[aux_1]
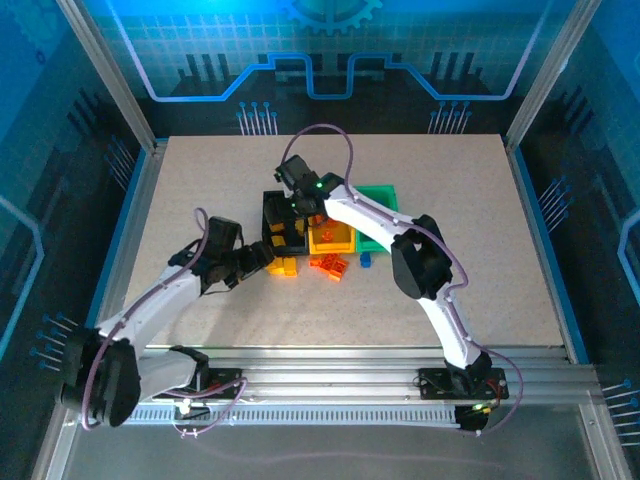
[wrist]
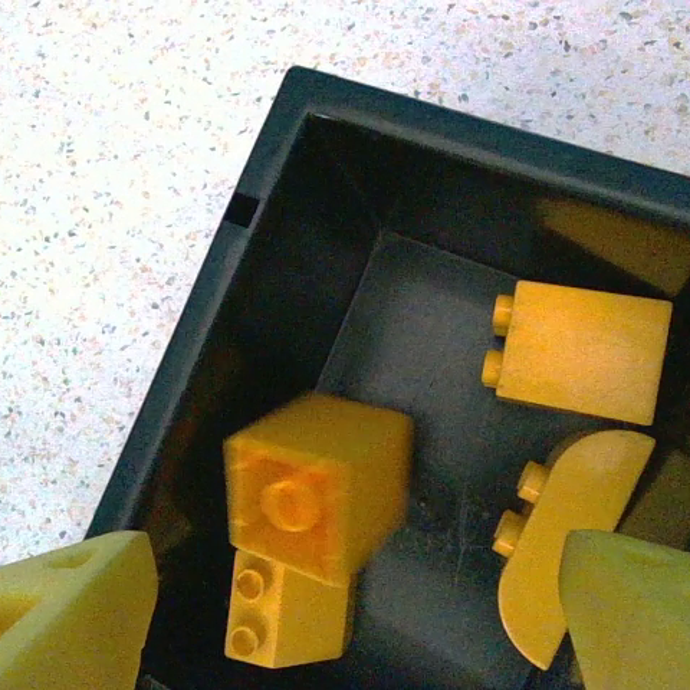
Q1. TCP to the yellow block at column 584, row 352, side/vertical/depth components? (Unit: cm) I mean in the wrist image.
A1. right 5.8, up 0.9, forward 5.9

